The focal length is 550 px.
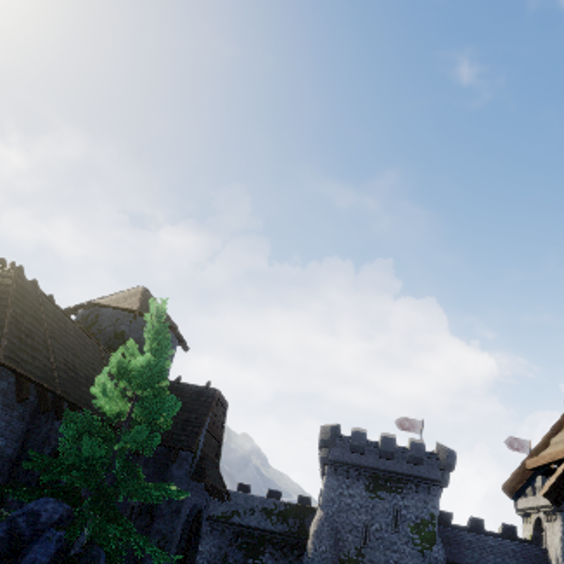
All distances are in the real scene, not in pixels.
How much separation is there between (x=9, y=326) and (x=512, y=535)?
51.9m

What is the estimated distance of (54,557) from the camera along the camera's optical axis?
1286 cm

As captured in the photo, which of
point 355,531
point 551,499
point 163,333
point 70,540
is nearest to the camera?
point 551,499

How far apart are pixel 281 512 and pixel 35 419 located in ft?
123

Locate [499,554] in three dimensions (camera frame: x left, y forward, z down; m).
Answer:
(-18.69, 47.57, 23.32)

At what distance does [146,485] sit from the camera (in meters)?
15.7

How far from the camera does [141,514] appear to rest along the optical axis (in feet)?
78.6

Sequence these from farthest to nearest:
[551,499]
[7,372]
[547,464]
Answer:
[7,372] > [547,464] > [551,499]

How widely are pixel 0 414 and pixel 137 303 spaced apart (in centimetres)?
1366

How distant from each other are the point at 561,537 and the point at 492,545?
5.71 m

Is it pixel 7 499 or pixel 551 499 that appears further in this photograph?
pixel 7 499

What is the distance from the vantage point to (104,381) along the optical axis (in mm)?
16611

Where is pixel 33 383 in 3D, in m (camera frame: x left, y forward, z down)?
(6.78, 15.59, 2.75)

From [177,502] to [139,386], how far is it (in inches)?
355

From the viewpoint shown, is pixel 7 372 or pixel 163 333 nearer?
pixel 7 372

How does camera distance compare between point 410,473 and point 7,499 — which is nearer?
point 7,499

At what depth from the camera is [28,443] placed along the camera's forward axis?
16.5 meters

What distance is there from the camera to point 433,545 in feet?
150

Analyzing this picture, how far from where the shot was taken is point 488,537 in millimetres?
48154

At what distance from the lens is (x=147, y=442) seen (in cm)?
1585

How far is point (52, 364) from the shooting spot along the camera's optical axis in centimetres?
1738

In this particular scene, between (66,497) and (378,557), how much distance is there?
120 feet

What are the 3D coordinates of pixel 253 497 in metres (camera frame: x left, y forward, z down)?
(2.46, 50.48, 19.25)
